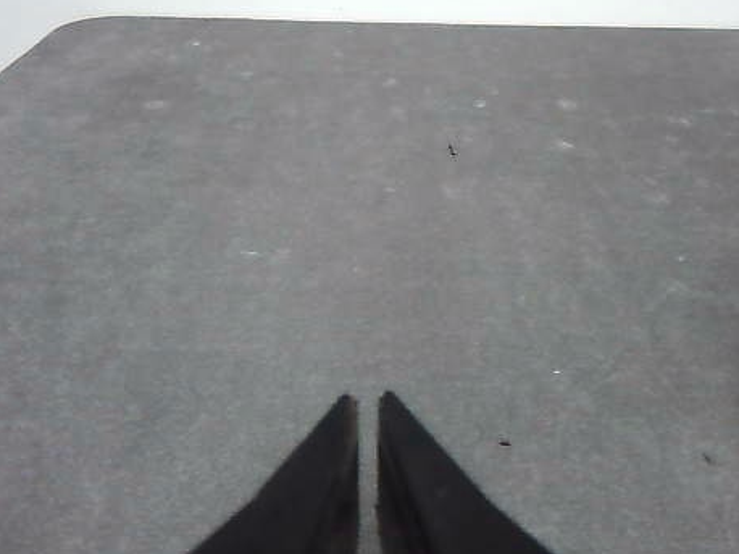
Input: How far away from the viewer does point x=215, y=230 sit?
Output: Point x=215, y=230 has a depth from the camera of 0.391 meters.
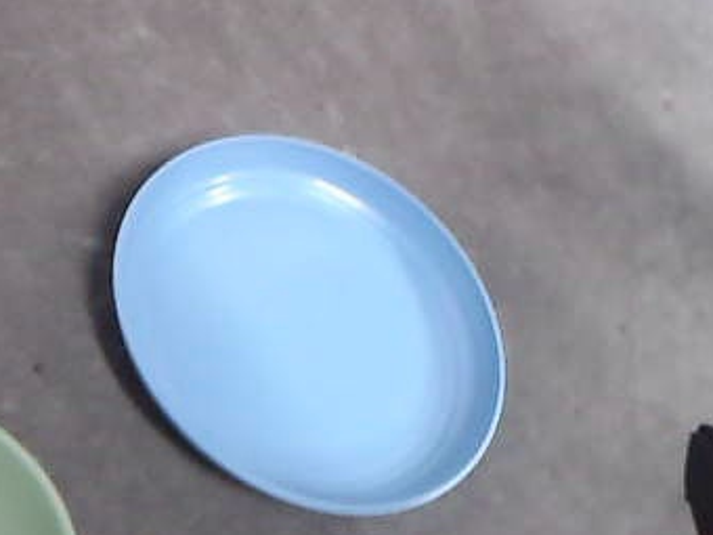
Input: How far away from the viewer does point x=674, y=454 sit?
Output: Point x=674, y=454 has a depth from the camera of 0.541 meters.
